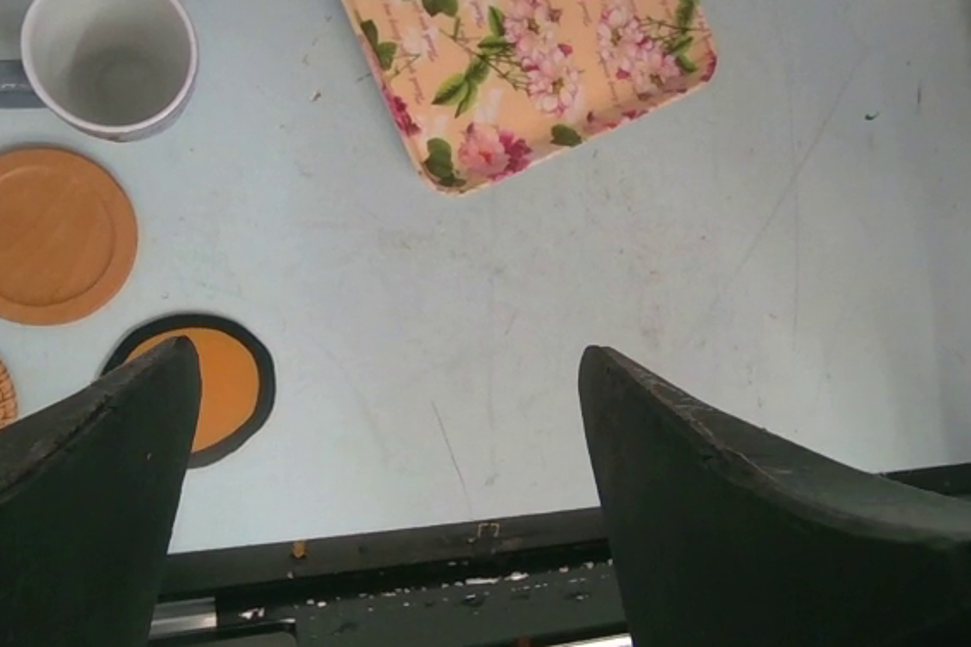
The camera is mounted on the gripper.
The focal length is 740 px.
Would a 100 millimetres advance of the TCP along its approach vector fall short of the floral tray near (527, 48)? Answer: Yes.
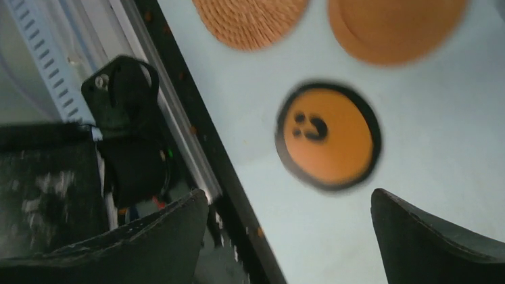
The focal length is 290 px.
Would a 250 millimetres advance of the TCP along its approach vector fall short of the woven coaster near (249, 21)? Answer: No.
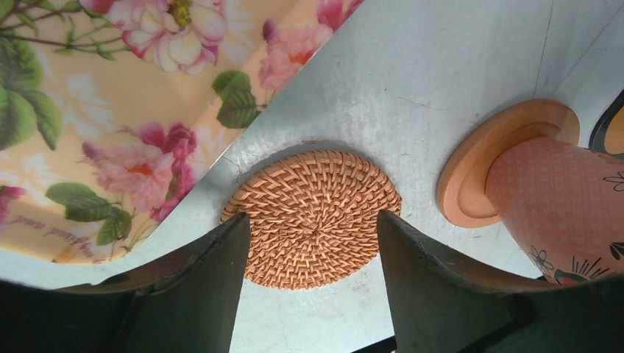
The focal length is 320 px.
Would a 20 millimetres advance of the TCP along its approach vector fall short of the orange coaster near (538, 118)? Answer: Yes.
